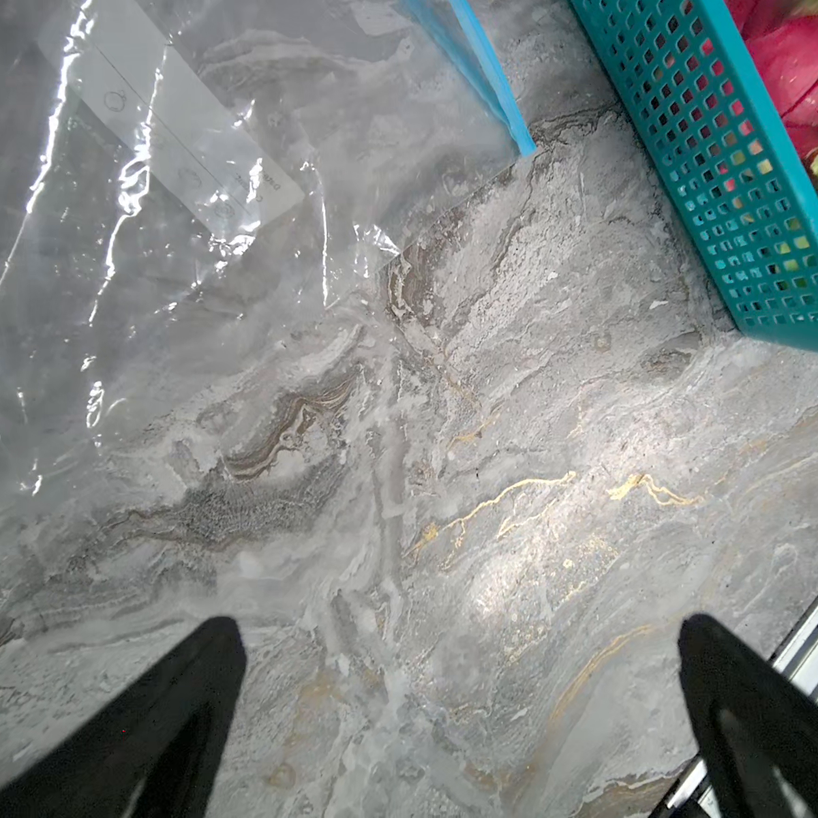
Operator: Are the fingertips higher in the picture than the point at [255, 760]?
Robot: yes
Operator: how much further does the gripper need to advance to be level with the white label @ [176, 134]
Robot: around 21.3 cm
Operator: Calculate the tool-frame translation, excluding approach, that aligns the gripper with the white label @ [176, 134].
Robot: left: 15.5 cm; up: 9.0 cm
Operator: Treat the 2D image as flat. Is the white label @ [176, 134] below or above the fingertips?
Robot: above
